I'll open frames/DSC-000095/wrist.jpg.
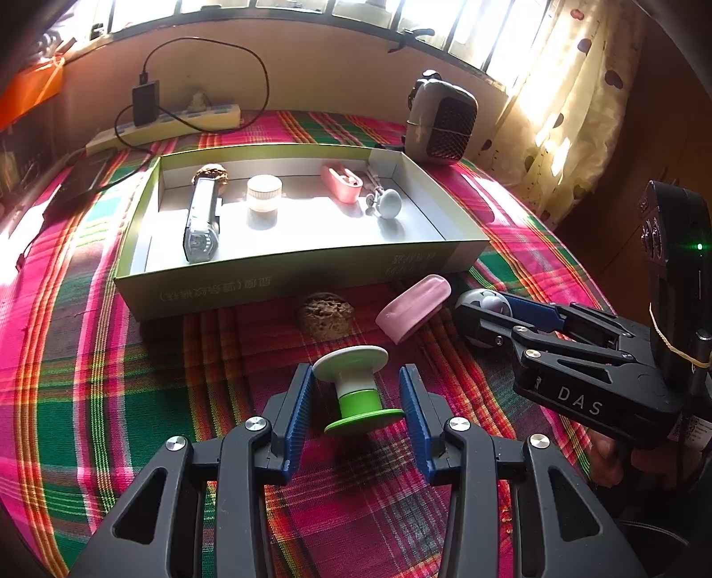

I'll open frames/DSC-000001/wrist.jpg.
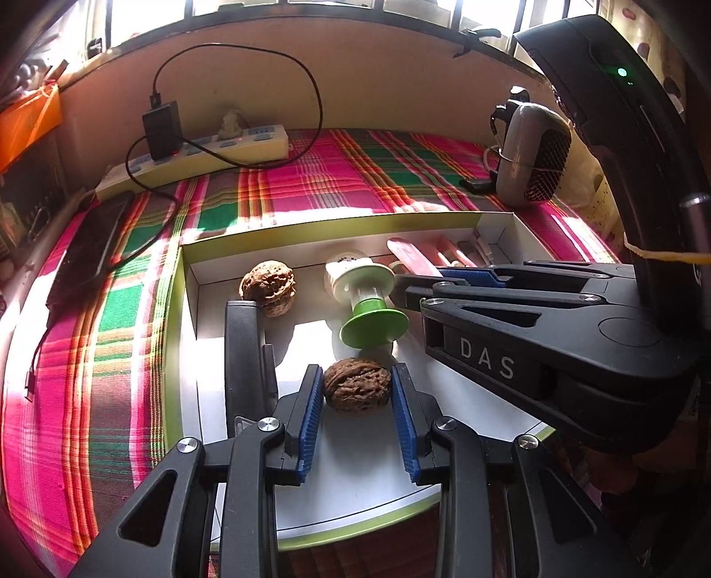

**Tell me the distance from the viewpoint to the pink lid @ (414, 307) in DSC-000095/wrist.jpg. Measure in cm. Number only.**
14.4

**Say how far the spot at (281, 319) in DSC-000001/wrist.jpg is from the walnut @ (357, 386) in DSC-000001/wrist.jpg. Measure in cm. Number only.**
6.2

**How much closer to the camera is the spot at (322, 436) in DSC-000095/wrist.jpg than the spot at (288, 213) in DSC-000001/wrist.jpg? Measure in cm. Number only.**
9.7

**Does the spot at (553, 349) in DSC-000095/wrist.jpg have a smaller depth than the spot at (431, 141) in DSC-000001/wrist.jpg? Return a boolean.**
True

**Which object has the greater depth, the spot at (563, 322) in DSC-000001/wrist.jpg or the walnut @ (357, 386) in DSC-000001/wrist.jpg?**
walnut @ (357, 386) in DSC-000001/wrist.jpg

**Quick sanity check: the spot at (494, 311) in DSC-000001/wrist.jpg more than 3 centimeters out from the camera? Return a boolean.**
True

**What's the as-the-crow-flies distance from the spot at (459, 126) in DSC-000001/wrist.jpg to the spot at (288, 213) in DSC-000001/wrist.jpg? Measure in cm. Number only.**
42.2

